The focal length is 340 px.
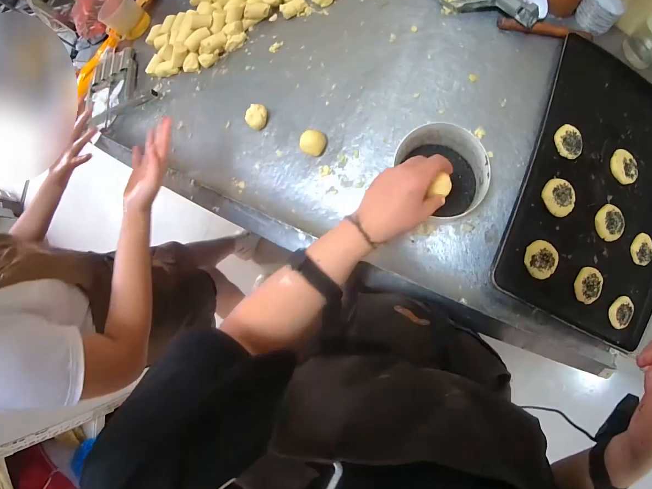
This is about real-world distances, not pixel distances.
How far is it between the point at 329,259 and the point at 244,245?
3.420ft

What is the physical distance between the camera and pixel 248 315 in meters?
0.364

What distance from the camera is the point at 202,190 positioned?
0.653 metres

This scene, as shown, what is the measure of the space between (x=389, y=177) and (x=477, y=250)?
0.276 m

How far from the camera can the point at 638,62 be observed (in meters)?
0.466

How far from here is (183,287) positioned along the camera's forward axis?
0.797 meters

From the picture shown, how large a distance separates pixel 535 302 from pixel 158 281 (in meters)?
0.805

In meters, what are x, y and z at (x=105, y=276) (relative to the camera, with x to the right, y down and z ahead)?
(-0.434, 0.067, 0.566)

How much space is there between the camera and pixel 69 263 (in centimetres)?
41.4

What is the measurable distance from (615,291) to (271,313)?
0.627m

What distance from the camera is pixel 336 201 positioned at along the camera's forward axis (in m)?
0.618

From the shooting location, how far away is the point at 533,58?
0.545 m

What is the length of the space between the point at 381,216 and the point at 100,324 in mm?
494

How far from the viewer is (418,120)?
0.586 meters

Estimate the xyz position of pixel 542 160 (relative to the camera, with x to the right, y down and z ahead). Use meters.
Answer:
(0.398, -0.151, 0.522)

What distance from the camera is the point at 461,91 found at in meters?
0.572

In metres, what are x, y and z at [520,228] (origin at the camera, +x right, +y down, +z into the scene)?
(0.340, -0.025, 0.528)
